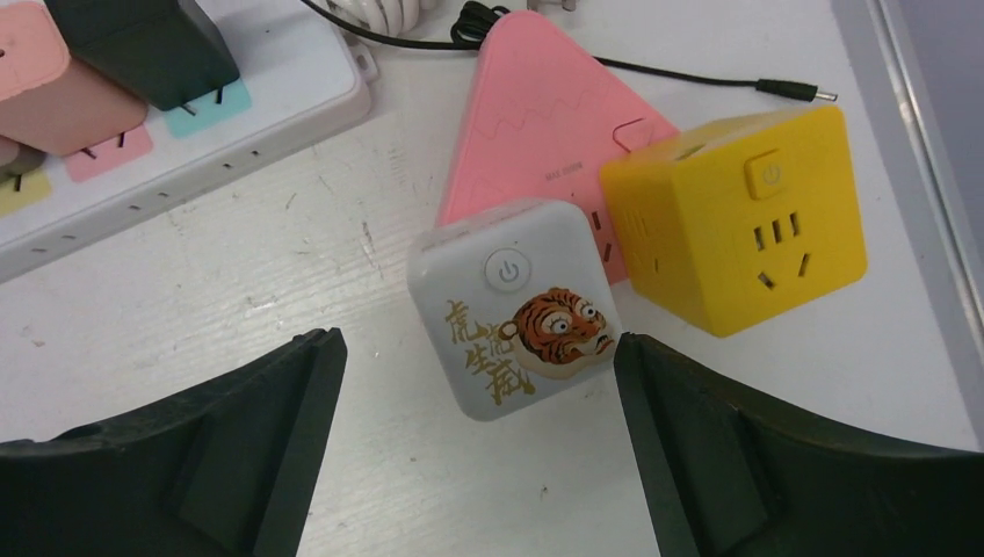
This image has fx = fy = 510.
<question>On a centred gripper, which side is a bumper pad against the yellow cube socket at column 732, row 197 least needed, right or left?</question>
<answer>Left.</answer>
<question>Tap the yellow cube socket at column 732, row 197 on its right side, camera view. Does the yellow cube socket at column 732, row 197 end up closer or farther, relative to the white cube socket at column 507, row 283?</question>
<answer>Closer.</answer>
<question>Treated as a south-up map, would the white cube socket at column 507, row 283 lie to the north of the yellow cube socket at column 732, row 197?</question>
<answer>Yes.</answer>
